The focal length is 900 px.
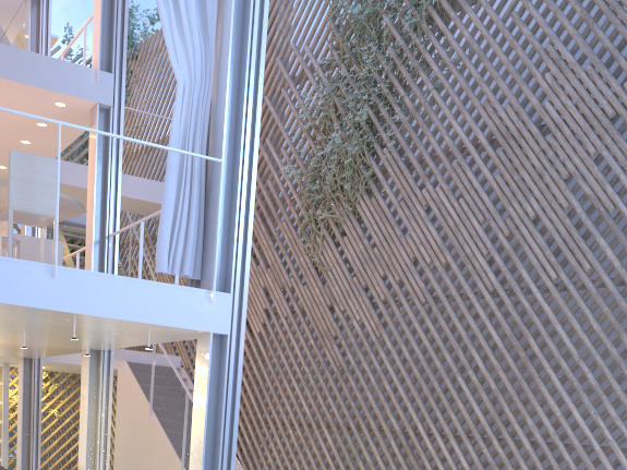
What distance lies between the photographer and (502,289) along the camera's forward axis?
16.8ft

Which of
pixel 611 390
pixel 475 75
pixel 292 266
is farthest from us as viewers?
pixel 292 266

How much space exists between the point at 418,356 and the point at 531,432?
0.97m

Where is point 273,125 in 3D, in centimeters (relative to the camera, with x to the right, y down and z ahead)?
(-30, -71, 744)

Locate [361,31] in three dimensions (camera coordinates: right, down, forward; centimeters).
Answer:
(29, -115, 674)

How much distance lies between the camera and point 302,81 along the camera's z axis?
7207 mm

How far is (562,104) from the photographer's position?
16.8 feet

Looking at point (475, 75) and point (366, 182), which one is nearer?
point (475, 75)

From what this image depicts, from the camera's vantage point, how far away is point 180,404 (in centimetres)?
742

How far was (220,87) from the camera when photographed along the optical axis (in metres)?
4.20

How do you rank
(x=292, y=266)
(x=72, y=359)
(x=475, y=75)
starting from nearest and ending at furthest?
(x=475, y=75)
(x=292, y=266)
(x=72, y=359)

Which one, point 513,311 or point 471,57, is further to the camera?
point 471,57

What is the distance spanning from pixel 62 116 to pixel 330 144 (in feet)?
5.39

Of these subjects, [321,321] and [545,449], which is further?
[321,321]

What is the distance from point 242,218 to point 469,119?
197 cm

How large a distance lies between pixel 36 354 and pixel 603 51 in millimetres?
4037

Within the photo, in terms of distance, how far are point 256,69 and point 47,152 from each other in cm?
309

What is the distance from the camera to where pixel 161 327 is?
3954 millimetres

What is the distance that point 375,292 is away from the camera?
6.00m

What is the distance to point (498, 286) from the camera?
516 cm

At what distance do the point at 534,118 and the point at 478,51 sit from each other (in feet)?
5.31

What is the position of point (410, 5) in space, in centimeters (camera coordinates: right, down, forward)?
(55, -119, 626)

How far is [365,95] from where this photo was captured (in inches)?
246
